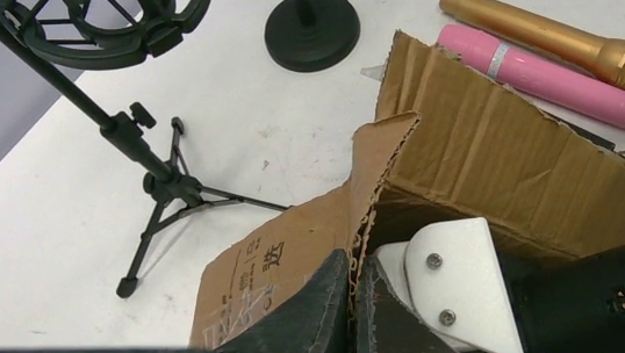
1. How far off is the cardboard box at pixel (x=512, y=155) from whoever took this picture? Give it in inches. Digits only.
9.3
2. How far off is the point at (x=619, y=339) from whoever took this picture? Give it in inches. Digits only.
7.3
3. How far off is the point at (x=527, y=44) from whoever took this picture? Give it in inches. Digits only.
19.7
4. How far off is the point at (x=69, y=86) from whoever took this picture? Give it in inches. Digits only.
13.7
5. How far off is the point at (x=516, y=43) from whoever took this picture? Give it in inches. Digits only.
20.4
